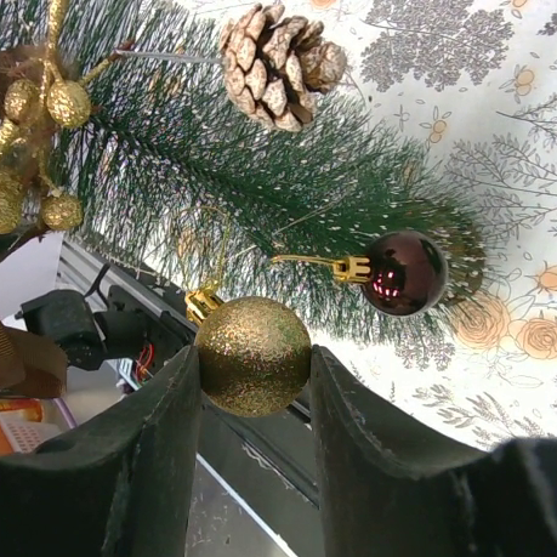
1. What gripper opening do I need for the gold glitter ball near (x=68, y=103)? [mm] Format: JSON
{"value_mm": 12}
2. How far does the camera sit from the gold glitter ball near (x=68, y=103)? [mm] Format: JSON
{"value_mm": 129}
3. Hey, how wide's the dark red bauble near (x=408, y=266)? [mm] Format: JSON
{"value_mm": 32}
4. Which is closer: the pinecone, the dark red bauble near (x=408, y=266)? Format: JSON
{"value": "pinecone"}
